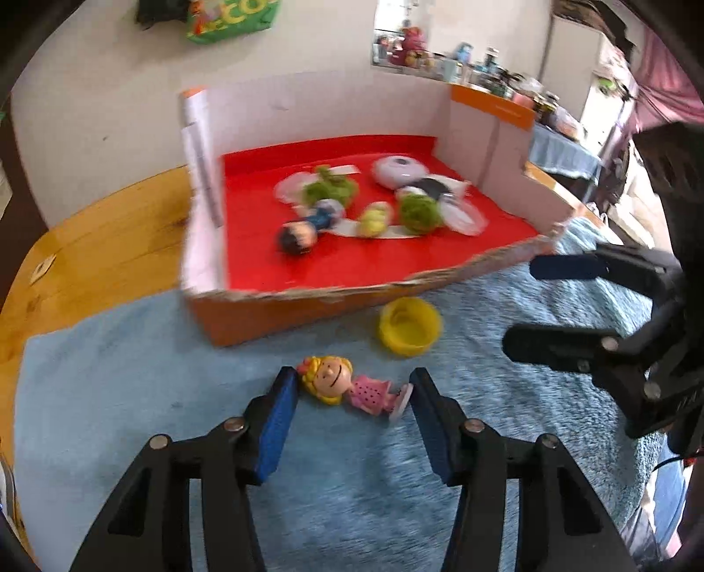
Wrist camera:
(1) What's the distance to pixel 301,148 from the camera position? Round it. Reply in plain English.
Solution: Roughly 25 cm.
(2) Can you tell how far pixel 412,411 is from the camera? Round it. Reply in plain English.
Solution: About 12 cm from the camera.
(3) Pixel 429,297 or pixel 146,181: which one is farther away from the camera? Reply in plain English.
Solution: Pixel 146,181, by depth.
(4) How far apart, point to point, are pixel 531,204 and pixel 438,106? Round it. Reply in plain English.
Solution: 17 cm
(5) What's the front-to-back distance from pixel 318,403 to pixel 438,106, relative to the camera? Round it. Reply in plain English.
Solution: It's 13 cm farther away.
(6) Find out if pixel 531,204 is farther than 9.3 cm from the camera
Write 1 for yes and 0 for no.
Solution: 1
(7) Find the real distance, not the image one, between pixel 146,181 and pixel 318,403. Round it. Reply in plain English.
Solution: I'd say 38 cm.
